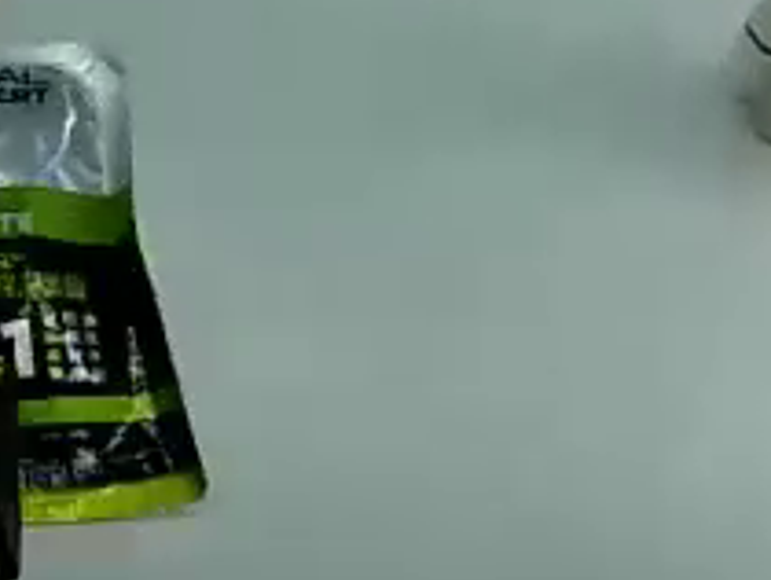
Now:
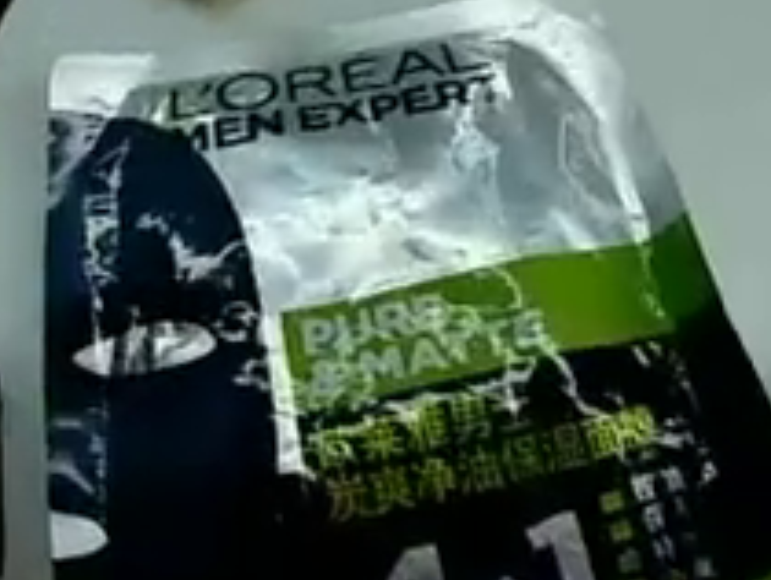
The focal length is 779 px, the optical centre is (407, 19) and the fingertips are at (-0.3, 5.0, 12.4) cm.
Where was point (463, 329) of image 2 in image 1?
out of view
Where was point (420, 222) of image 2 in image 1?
out of view
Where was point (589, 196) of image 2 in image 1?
[81, 165]
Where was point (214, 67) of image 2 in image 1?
out of view
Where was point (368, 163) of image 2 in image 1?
out of view
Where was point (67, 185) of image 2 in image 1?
out of view
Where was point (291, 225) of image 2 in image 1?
out of view
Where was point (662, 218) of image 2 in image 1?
[117, 187]
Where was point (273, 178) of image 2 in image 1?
out of view
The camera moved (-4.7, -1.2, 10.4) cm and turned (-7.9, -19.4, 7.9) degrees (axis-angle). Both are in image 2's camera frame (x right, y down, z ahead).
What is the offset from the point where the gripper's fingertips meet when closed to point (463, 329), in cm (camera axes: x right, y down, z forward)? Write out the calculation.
In image 1: out of view, so can't triangulate
Depth ≈ 11.5 cm
Right of the camera ≈ 0.9 cm
Down from the camera ≈ 4.9 cm
From the fingertips = (right, down, depth) - fingertips = (0.9, 4.9, 11.5) - (-0.3, 5.0, 12.4) = (1.2, -0.1, -0.9) cm
Between the fingers? yes
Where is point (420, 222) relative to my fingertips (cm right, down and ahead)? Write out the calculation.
In image 1: out of view, so can't triangulate
Depth ≈ 13.2 cm
Right of the camera = (x - centre x) * depth / focal length = (420 - 407) * 13.2 / 779 = 0.2 cm
Down from the camera = (y - centre y) * depth / focal length = (222 - 19) * 13.2 / 779 = 3.4 cm
From the fingertips = (right, down, depth) - fingertips = (0.2, 3.4, 13.2) - (-0.3, 5.0, 12.4) = (0.5, -1.6, 0.8) cm
Between the fingers? maybe
